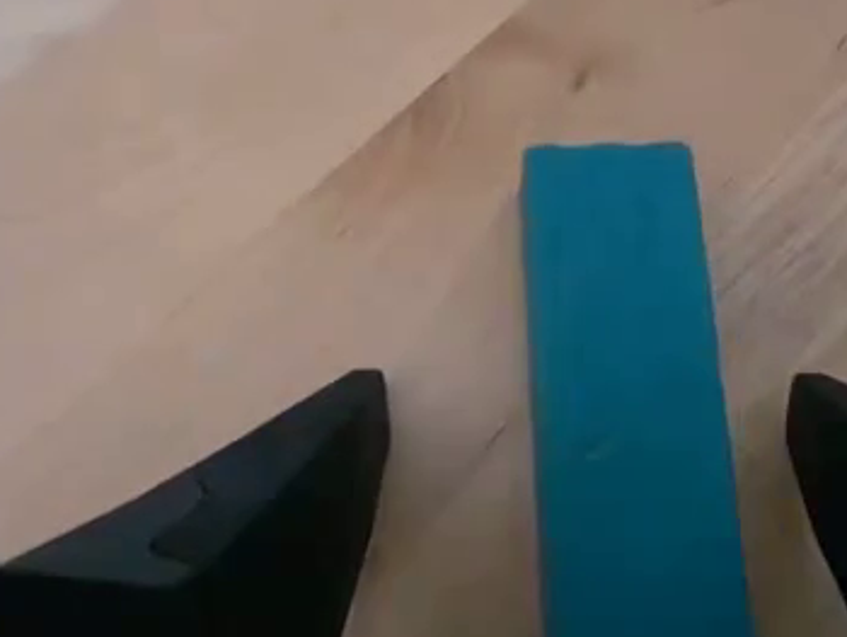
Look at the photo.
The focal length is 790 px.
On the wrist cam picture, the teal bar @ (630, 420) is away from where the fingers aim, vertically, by 0.9cm up.
